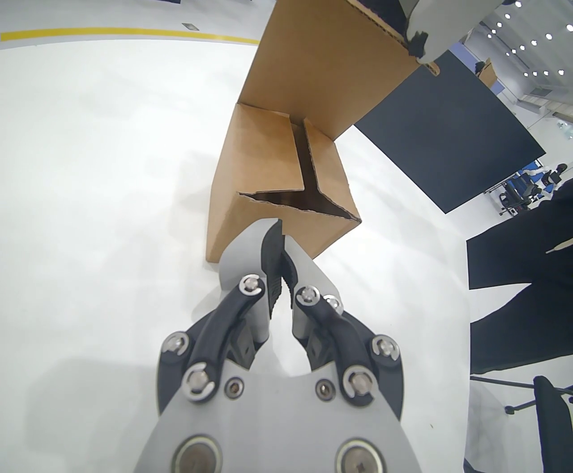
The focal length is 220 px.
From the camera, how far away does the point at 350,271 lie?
0.225 m

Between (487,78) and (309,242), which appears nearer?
(309,242)

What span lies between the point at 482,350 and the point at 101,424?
901 mm

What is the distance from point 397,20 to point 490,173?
997mm

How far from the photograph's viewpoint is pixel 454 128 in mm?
757

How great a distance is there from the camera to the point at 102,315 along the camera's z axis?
0.384ft

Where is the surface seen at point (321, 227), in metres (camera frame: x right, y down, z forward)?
(0.026, -0.007, 0.133)

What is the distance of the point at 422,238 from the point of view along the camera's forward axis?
1.096ft

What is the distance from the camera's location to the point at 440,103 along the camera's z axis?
744 millimetres

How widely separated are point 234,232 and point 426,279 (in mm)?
278

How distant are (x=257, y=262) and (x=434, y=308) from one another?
0.275 m

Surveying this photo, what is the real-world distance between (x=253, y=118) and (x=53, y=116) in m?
0.176

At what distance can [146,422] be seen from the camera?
4.04 inches

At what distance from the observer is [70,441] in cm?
8.6

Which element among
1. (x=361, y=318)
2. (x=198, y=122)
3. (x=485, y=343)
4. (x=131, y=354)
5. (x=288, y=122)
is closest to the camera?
(x=131, y=354)

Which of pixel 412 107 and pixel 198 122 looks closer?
pixel 198 122

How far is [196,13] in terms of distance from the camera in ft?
6.878

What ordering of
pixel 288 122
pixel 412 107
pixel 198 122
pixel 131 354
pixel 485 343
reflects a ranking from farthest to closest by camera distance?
1. pixel 412 107
2. pixel 485 343
3. pixel 198 122
4. pixel 288 122
5. pixel 131 354

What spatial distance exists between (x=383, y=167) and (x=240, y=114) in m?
0.355

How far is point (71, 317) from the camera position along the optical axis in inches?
4.33

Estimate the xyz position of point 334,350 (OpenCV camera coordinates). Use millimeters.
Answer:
(18, 36, 69)

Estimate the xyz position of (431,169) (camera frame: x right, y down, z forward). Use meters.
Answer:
(0.635, -0.294, 0.870)

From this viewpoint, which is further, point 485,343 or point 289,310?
point 485,343
